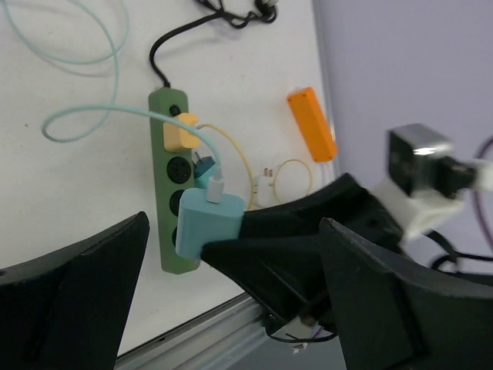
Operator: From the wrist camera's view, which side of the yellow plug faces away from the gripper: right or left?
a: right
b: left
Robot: b
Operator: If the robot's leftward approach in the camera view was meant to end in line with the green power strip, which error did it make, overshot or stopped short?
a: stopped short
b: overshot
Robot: a
